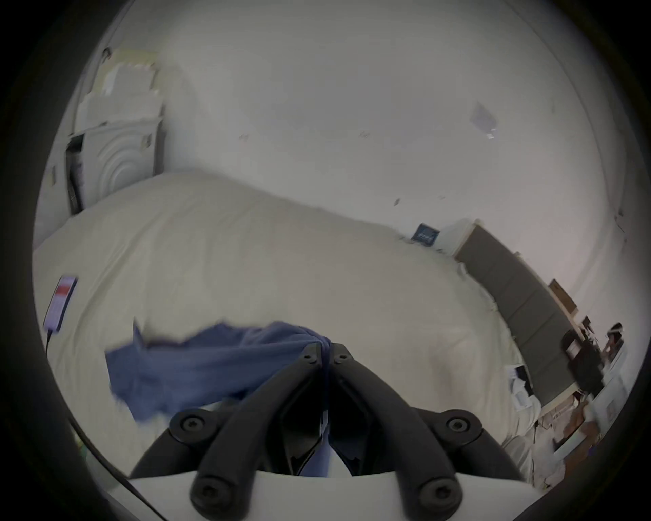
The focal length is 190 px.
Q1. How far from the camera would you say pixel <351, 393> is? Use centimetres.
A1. 6.5

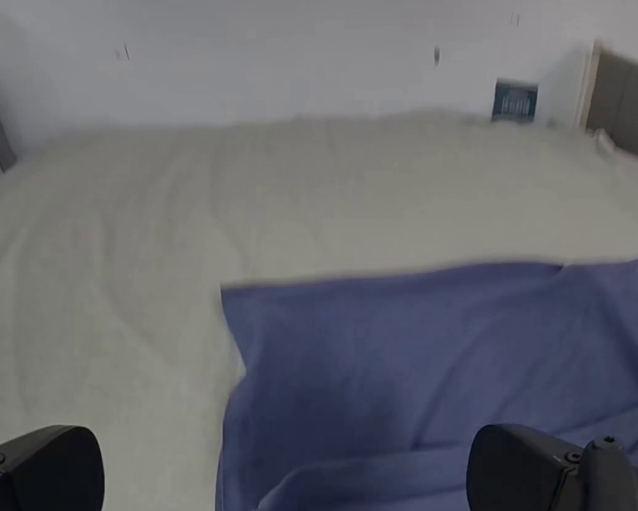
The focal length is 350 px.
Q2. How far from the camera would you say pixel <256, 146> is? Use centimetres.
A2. 77.0

